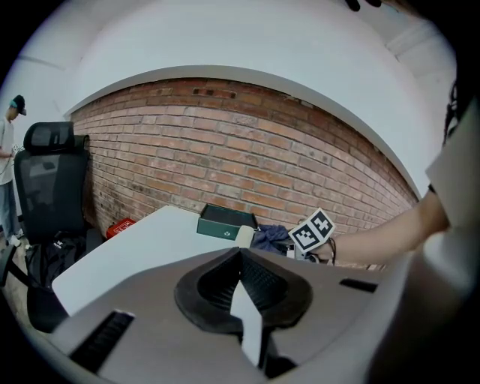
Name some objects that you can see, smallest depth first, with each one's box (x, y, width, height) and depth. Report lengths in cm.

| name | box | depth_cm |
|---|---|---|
| dark blue cloth | [251, 225, 38, 29] | 36.8 |
| dark green box | [196, 204, 62, 36] | 43.2 |

